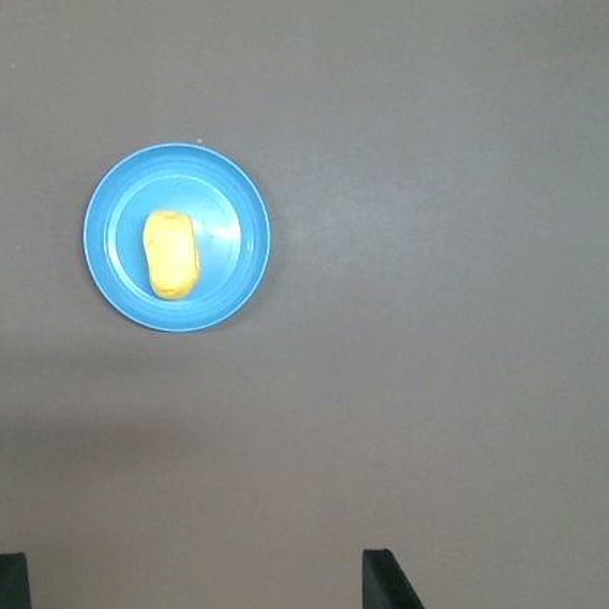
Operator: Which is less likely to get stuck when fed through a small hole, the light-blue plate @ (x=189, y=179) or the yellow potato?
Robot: The yellow potato.
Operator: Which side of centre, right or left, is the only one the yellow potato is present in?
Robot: Left.
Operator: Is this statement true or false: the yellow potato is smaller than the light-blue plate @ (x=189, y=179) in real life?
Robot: True.
